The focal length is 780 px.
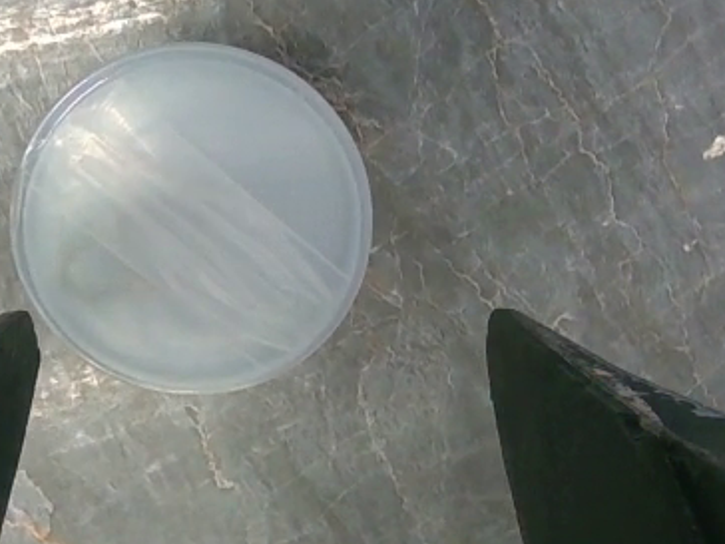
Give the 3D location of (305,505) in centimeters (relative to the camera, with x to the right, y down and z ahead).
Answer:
(-2.1, 8.3, 28.1)

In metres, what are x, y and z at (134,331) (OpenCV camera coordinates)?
(-0.049, 0.013, 0.164)

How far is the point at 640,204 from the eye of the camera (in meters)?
0.274

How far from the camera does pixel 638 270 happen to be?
28.1cm

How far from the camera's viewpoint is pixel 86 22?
0.219 metres

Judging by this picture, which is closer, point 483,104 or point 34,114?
point 34,114

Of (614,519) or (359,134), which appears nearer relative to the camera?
(614,519)

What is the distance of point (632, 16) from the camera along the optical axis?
25.4 centimetres

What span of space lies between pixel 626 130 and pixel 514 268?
58mm

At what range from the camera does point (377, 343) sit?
269 mm

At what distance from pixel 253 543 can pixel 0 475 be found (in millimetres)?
168

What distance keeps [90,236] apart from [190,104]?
3.4 cm

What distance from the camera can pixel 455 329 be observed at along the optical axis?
273mm

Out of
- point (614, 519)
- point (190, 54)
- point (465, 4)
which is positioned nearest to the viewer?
point (614, 519)

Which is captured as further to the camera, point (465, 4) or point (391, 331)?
point (391, 331)

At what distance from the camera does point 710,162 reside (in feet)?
0.902

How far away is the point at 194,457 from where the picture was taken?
267mm

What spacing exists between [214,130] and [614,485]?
0.319 feet

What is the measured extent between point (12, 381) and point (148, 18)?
0.130 m

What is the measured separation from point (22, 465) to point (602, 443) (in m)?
0.216

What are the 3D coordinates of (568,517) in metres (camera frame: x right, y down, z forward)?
(0.028, 0.033, 0.112)

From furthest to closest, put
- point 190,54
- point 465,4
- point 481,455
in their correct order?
1. point 481,455
2. point 465,4
3. point 190,54

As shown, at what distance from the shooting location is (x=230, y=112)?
6.01 inches
